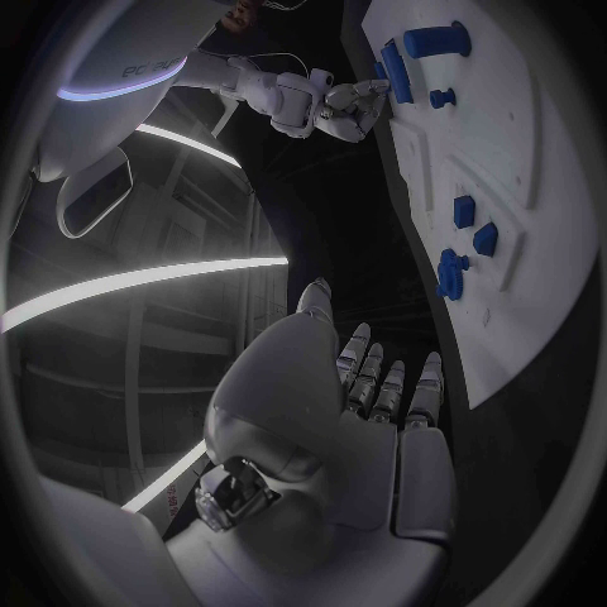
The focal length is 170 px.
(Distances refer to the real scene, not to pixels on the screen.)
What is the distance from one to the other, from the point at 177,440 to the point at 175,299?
1.581m

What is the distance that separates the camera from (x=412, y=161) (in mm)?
209

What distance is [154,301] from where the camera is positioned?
162.7 cm

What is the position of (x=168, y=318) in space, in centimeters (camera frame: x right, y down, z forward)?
(-174.2, 14.1, 176.9)

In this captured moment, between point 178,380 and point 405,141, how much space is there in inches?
102.52

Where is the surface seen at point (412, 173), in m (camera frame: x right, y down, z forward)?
(0.180, -0.177, 0.228)

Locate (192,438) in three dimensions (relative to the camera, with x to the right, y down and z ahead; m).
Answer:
(-1.650, 1.556, 1.892)

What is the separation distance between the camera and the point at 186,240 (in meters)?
1.999

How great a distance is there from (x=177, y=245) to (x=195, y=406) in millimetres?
1809

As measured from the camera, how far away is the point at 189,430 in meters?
1.870

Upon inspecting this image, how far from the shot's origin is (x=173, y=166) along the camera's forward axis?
5.715 feet

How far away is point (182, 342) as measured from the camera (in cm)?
170.9

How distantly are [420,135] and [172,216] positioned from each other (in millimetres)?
2685

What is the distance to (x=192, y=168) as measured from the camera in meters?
2.008

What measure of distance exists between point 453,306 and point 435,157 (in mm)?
181

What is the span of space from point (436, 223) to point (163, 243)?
8.558ft

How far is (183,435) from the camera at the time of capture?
180.2 cm

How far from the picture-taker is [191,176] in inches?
78.82
